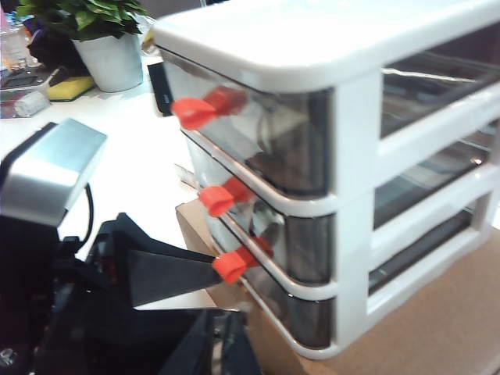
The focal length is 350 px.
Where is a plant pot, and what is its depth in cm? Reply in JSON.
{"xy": [112, 58], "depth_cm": 88.0}
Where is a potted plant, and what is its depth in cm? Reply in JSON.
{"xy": [101, 26], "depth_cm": 82.2}
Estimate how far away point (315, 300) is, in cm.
16.5
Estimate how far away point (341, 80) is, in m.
0.11
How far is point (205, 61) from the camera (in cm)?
13.6
